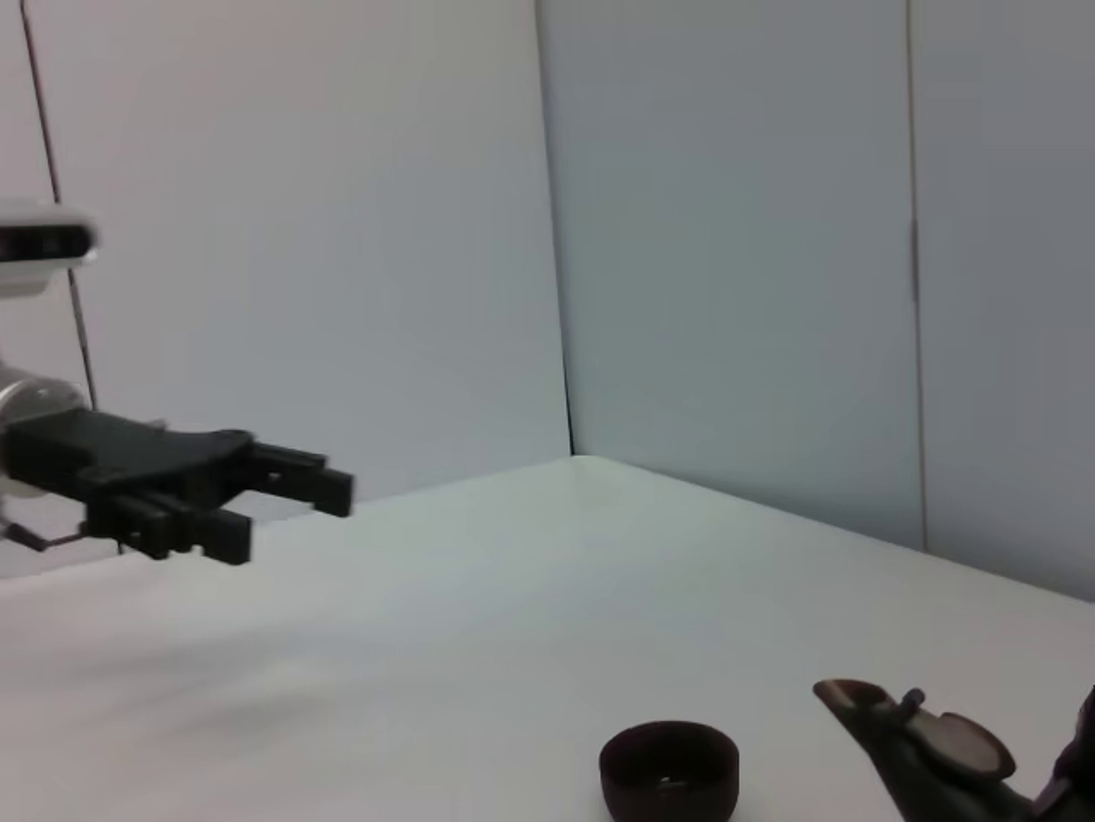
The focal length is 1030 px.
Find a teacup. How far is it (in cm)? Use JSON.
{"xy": [669, 771], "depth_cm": 39.1}
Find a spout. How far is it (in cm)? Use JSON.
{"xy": [907, 732], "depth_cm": 27.0}
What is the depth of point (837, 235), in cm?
67.4
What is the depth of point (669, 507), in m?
0.791
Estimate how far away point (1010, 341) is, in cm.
58.4
